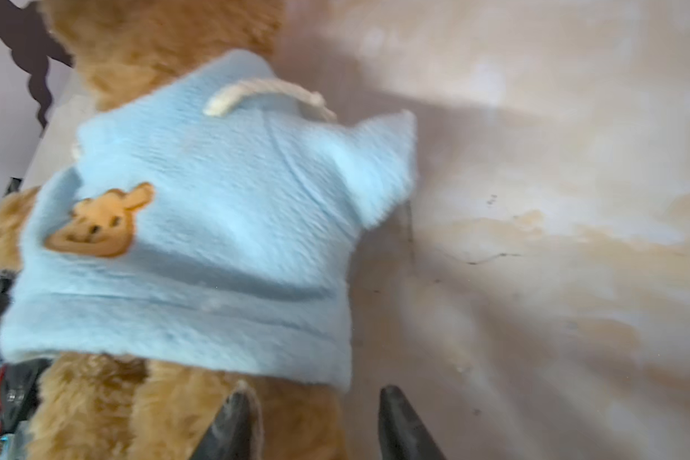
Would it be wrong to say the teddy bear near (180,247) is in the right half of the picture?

yes

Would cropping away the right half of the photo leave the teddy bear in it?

yes

